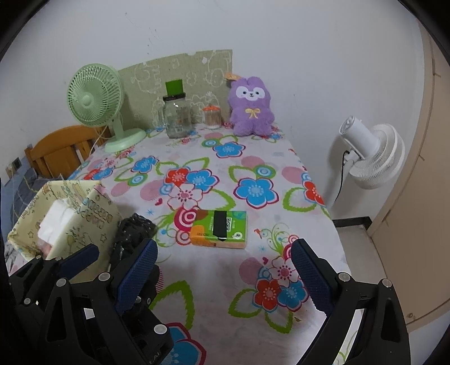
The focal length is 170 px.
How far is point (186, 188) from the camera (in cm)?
33.1
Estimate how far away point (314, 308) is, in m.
0.15
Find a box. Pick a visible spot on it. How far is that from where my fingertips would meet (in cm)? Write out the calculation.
Where the fingertips would meet: pixel (225, 240), depth ≈ 12.9 cm
Box: pixel (216, 228), depth ≈ 22.3 cm
Forward = object depth − fingertip depth = 22.3 − 12.9 = 9.4 cm
Right of the fingertips ≈ -1.1 cm
Down from the fingertips ≈ 1.0 cm
Straight-line distance = √(forward² + right² + down²) = √(9.4² + (-1.1)² + 1.0²) = 9.5 cm
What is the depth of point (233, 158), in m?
0.41
